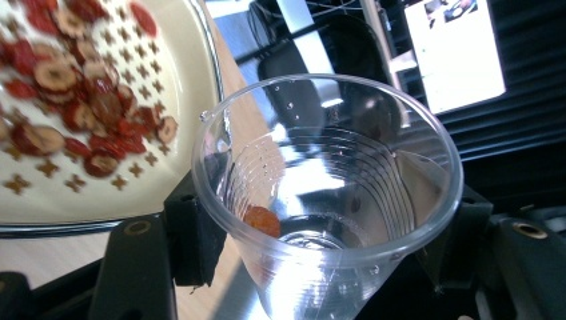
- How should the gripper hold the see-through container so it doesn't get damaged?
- Grip it gently around the sides and keep it upright, since squeezing too hard could bend or crack it.
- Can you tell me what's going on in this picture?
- A gripper's dark jaws are around a clear cup with a reddish piece visible in it, beside a cream dish with a pattern of cross-shaped marks that holds red and brown sliced pieces.
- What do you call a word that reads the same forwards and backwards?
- A palindrome
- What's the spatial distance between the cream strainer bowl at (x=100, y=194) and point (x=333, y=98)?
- The distance of the cream strainer bowl at (x=100, y=194) from point (x=333, y=98) is about 0.111 m.
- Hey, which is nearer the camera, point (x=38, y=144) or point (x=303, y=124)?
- The nearer to the camera, of point (x=38, y=144) and point (x=303, y=124), is point (x=38, y=144).
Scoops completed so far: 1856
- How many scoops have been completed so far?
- 1856 scoops
